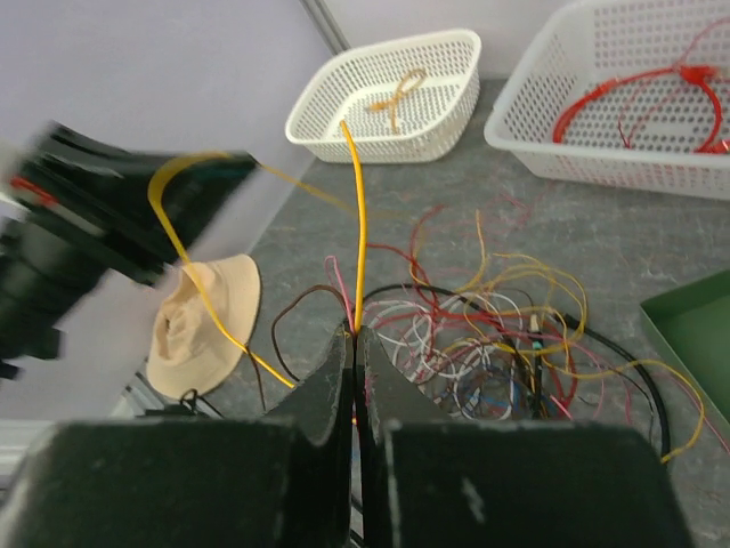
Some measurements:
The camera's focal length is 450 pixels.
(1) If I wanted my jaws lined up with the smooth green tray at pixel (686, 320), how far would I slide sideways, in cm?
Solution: right: 32.9 centimeters
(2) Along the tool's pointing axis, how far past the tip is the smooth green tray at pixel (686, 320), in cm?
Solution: roughly 17.1 centimeters
